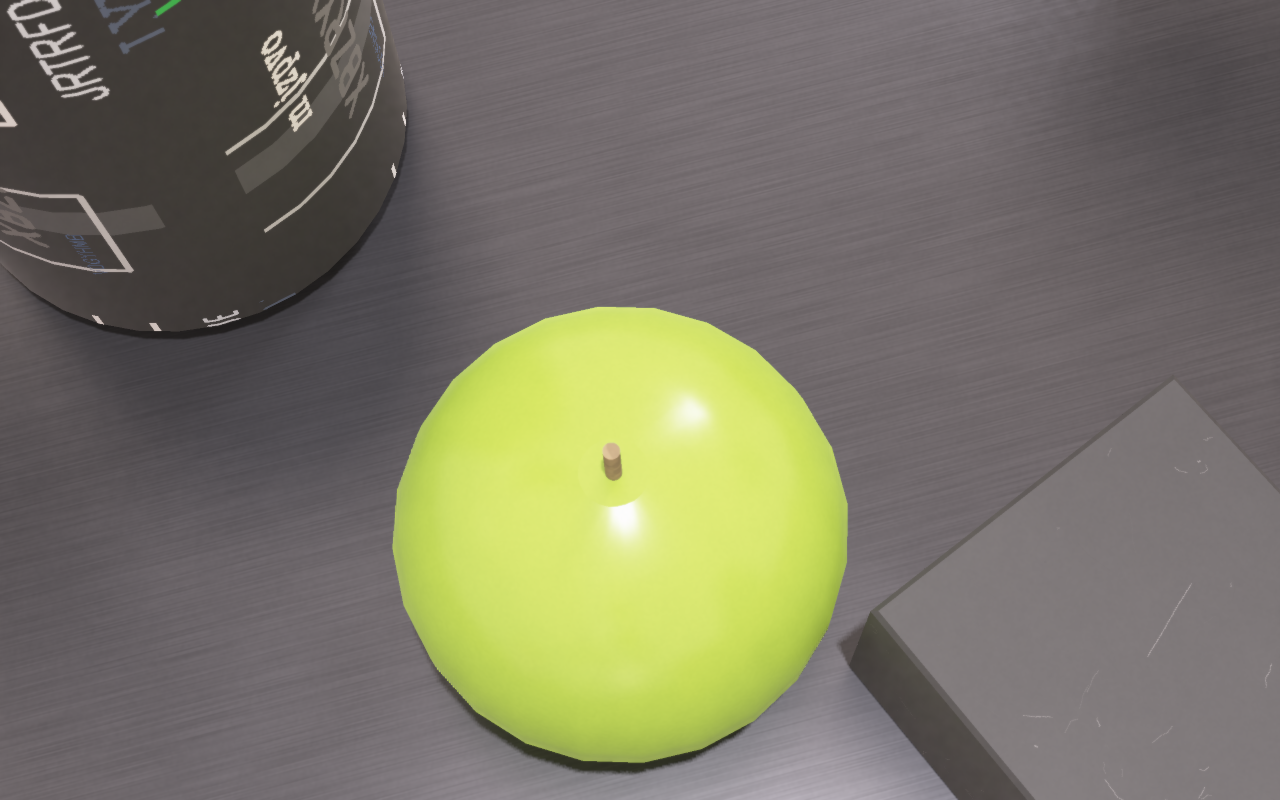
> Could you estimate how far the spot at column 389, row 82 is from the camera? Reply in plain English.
The estimated depth of the spot at column 389, row 82 from the camera is 347 mm.
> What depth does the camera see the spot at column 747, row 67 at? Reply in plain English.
Along the camera's viewing axis, the spot at column 747, row 67 is 376 mm out.
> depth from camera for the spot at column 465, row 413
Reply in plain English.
The camera depth at the spot at column 465, row 413 is 294 mm.
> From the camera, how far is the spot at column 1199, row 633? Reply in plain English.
From the viewpoint of this photo, the spot at column 1199, row 633 is 295 mm away.
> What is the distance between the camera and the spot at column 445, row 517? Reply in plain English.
The camera depth at the spot at column 445, row 517 is 289 mm.
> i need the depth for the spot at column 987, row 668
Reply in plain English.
In camera coordinates, the spot at column 987, row 668 has a depth of 294 mm.
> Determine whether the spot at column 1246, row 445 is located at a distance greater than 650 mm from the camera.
nope
